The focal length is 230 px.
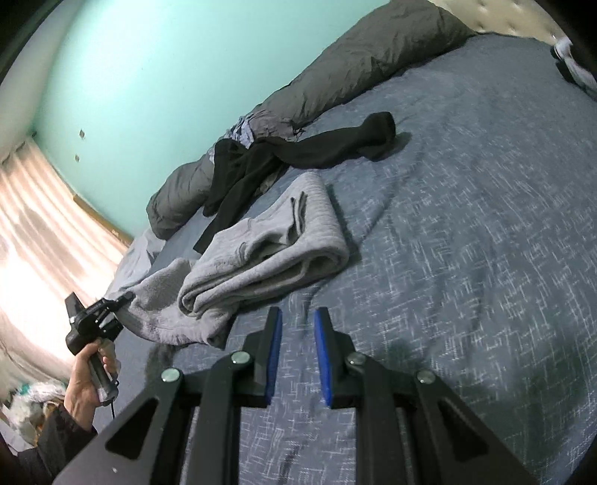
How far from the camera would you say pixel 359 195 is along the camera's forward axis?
0.29m

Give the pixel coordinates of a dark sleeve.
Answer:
(62, 438)

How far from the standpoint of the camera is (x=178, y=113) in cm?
97.8

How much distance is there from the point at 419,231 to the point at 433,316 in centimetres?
8.7

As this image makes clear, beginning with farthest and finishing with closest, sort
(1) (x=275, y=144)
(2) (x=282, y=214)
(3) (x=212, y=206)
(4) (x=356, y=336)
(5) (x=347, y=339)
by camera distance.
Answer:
(3) (x=212, y=206) > (1) (x=275, y=144) > (2) (x=282, y=214) > (4) (x=356, y=336) > (5) (x=347, y=339)

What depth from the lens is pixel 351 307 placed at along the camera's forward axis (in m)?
0.20

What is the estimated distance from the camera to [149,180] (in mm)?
1296

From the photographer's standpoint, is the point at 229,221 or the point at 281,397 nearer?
the point at 281,397

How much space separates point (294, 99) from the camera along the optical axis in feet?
2.25

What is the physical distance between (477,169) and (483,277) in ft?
0.43

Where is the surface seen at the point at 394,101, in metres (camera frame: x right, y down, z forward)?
(0.237, -0.385, 0.437)

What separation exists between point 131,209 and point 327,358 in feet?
6.55

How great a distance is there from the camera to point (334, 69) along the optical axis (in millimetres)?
598

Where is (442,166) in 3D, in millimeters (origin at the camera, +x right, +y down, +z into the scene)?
(170, -106, 217)

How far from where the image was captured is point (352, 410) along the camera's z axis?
141 millimetres

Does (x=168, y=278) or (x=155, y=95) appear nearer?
(x=168, y=278)

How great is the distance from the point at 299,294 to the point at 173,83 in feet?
4.36

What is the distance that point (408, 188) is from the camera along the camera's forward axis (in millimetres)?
237
